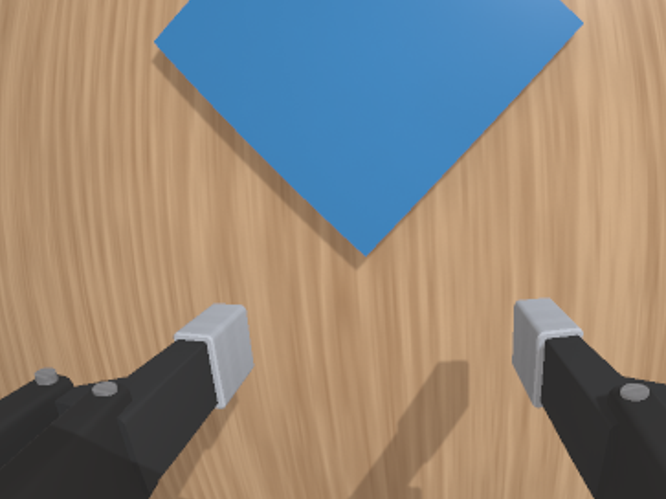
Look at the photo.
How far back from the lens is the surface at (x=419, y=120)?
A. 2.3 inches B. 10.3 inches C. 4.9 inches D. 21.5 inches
C
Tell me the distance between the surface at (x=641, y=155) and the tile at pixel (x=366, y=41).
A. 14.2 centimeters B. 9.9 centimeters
B
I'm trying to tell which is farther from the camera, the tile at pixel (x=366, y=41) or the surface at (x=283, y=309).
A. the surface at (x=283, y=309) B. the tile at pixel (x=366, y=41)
A
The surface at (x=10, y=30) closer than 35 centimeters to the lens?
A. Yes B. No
A
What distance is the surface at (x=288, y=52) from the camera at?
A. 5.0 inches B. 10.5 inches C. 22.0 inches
A
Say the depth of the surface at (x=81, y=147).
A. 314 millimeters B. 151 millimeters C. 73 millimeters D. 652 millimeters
B
